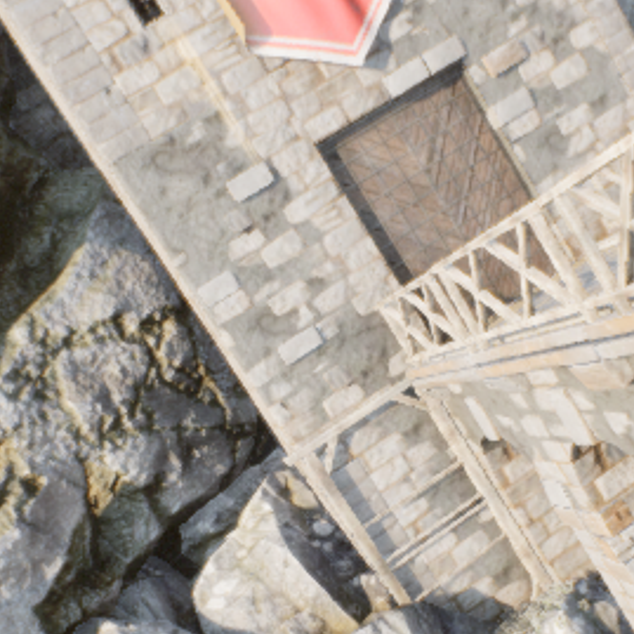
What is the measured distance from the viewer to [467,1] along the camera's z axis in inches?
547

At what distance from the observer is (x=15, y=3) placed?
12.7 m

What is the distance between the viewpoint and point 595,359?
6.78m

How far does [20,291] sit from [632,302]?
10.7 m

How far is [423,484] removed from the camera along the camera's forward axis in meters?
12.6

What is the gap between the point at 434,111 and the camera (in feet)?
45.0

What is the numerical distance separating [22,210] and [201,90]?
425cm

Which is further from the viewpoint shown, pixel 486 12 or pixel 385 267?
pixel 486 12

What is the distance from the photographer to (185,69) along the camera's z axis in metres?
13.0

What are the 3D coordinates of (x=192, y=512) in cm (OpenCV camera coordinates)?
(-229, 367, 1358)

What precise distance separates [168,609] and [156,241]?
6.24 m

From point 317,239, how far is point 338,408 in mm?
2819

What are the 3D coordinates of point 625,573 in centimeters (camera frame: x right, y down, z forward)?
(406, 338, 928)

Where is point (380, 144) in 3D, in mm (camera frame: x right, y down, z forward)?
(1115, -2773, 13499)

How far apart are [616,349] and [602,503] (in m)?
3.74

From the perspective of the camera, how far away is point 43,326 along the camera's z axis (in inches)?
513

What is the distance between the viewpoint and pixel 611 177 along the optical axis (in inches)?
492

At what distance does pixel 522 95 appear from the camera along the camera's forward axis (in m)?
13.7

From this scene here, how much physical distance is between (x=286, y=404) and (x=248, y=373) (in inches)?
31.2

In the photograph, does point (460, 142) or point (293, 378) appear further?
point (460, 142)

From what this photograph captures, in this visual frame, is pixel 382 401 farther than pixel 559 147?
No
